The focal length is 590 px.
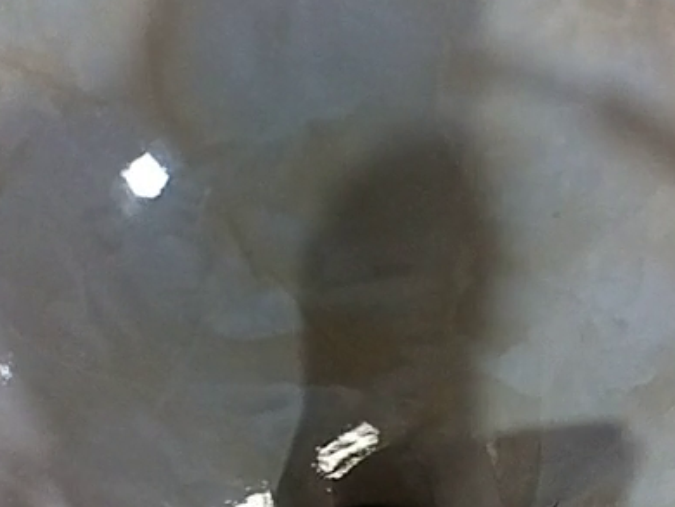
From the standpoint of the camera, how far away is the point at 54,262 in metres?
0.077

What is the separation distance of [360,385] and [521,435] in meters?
0.027

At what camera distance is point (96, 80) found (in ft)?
0.213

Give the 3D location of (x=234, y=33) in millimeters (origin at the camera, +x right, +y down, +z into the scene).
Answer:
(-12, -24, 62)

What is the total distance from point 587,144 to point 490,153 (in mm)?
12

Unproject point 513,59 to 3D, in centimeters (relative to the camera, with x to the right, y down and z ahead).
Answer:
(1.9, -2.2, 6.1)

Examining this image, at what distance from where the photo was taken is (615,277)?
7.2 cm

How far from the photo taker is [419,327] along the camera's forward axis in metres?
0.078

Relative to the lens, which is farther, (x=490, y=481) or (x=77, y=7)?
(x=490, y=481)

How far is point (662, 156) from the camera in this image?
0.211 feet

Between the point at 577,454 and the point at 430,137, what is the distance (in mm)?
59

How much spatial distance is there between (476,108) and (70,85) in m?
0.049

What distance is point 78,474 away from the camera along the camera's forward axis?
9.8 cm

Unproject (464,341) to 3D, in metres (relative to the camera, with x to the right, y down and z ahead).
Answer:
(0.017, 0.012, 0.078)

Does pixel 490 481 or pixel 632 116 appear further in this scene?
pixel 490 481

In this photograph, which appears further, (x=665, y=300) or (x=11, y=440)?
(x=11, y=440)

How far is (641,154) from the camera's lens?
0.211ft

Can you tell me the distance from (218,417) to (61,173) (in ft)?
0.140

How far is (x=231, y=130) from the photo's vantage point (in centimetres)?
6.7

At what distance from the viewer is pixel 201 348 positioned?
82mm

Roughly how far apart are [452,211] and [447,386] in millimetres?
27
